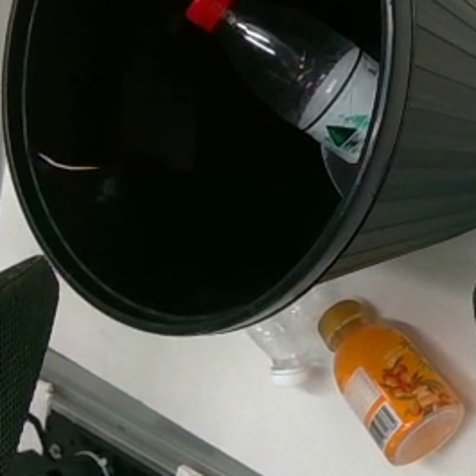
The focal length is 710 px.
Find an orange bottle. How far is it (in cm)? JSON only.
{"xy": [392, 387], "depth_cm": 46.8}
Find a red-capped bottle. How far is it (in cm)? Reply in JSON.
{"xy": [293, 72], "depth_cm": 42.3}
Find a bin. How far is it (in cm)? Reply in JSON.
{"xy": [455, 108], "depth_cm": 31.4}
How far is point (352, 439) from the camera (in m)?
0.564
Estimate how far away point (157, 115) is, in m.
0.436
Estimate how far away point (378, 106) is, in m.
0.249
